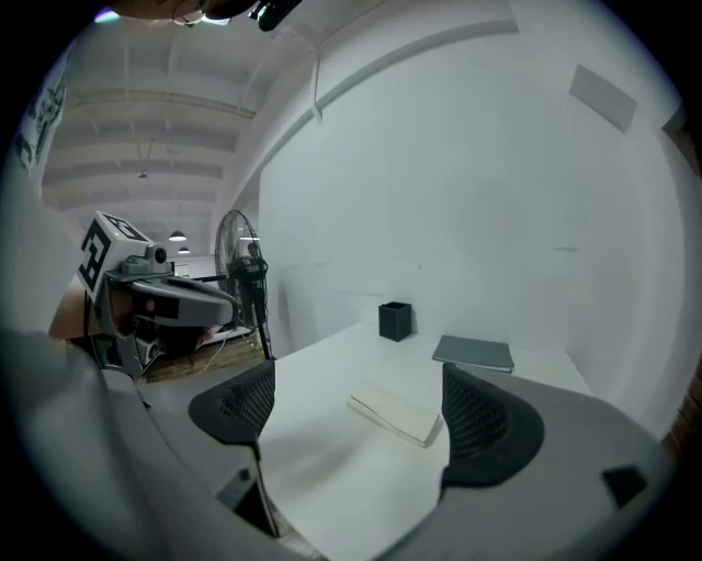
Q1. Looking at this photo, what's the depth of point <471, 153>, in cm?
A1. 40.9cm.

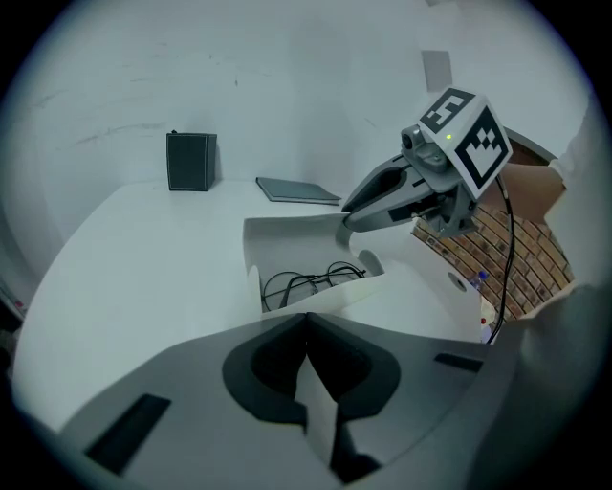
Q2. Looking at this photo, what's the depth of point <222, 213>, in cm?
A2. 22.0cm.

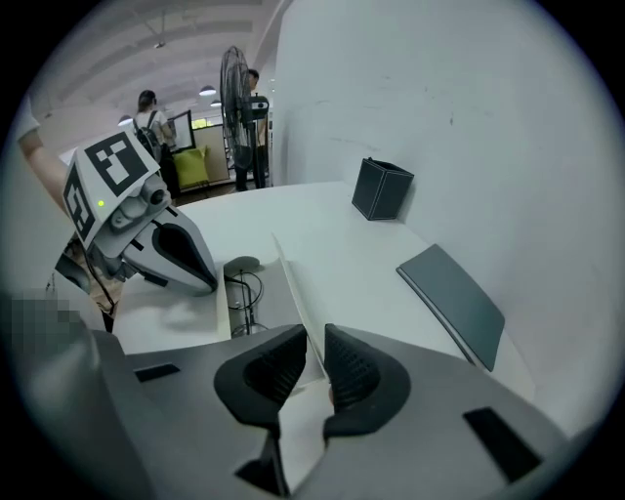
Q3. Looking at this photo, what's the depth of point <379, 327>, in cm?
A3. 16.1cm.

